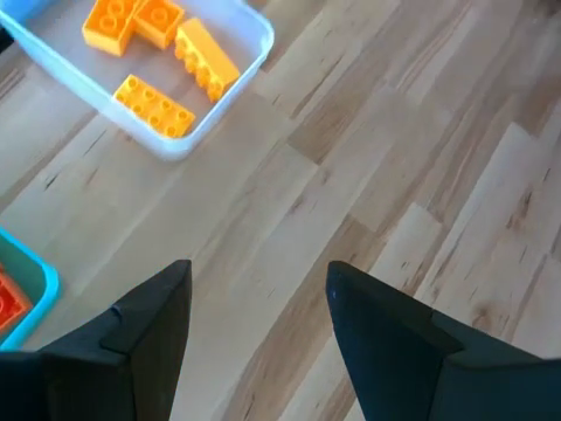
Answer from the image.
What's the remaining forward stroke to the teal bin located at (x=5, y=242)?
Approx. 6.4 in.
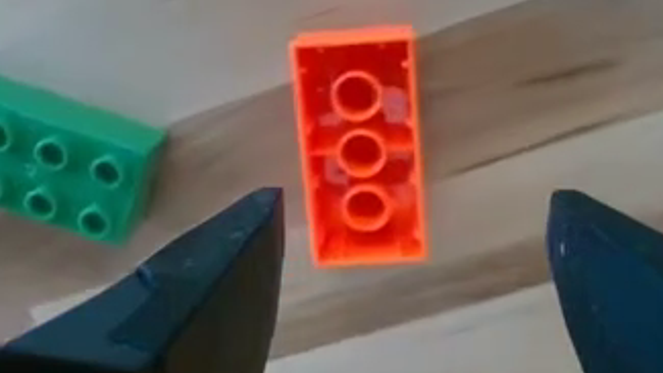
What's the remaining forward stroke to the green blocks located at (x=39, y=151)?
Approx. 2.7 in.
